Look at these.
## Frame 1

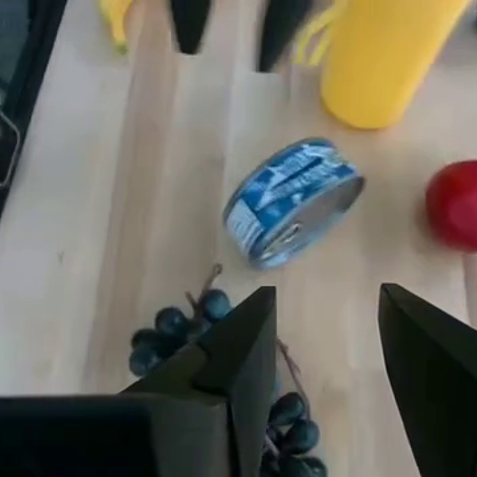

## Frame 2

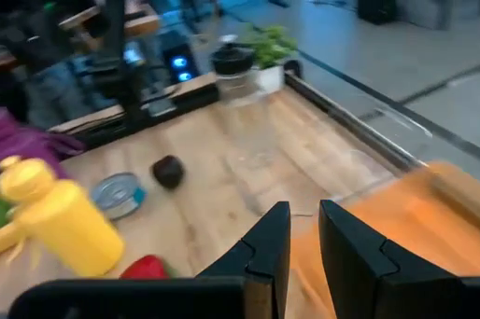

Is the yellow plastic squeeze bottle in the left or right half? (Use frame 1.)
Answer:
right
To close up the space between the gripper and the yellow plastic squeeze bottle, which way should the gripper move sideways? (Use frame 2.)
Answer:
left
